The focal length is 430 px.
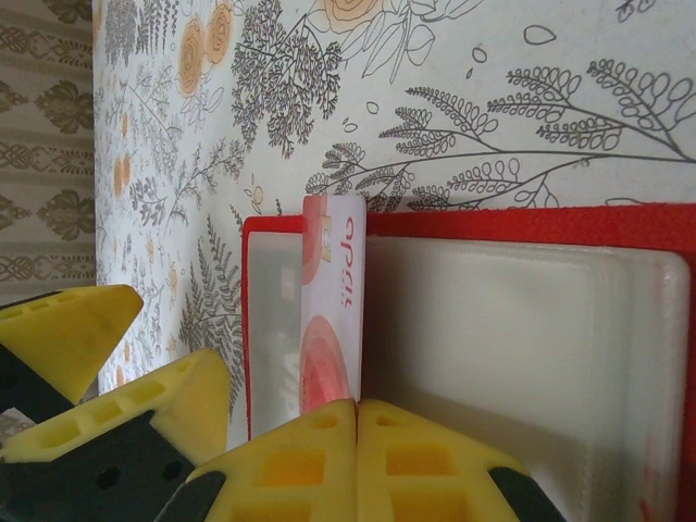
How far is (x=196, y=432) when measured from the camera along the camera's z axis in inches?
5.04

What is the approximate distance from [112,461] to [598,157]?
131 millimetres

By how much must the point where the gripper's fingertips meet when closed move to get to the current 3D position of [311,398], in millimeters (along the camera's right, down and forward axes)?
(-12, 1, 18)

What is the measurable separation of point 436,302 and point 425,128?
4.2 centimetres

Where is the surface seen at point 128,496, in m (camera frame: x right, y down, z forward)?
(-0.060, 0.064, 0.114)

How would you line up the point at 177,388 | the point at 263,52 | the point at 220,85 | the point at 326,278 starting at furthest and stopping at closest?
the point at 220,85 > the point at 263,52 > the point at 177,388 > the point at 326,278

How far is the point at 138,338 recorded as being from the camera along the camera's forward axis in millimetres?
349

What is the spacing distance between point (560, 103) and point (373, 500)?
0.241ft

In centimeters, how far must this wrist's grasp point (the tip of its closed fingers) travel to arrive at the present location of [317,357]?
2.1

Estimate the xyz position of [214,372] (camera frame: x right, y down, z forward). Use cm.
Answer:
(-4.7, 3.8, 14.5)

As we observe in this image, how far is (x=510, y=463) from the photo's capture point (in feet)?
0.211

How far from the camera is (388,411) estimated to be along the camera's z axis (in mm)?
83

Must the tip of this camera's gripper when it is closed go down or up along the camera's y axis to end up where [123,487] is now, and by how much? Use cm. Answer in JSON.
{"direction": "down", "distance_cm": 2.5}

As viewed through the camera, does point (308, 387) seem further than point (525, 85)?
Yes

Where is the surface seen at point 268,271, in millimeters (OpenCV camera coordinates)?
(-29, 4, 150)

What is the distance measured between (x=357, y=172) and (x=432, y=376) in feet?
0.200

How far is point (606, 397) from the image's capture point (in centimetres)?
6.6

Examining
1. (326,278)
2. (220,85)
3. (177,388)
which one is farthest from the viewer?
(220,85)

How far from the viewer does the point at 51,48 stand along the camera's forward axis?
0.540m

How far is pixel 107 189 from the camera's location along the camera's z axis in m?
0.448

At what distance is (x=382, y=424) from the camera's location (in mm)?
80

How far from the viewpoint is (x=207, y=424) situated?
0.133 metres

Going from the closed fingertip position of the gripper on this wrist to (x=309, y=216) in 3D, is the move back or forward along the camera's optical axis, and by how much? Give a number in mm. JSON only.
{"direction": "forward", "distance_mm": 19}

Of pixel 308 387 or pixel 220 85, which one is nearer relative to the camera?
pixel 308 387

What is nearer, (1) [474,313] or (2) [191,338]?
(1) [474,313]

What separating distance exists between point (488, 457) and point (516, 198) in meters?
0.048
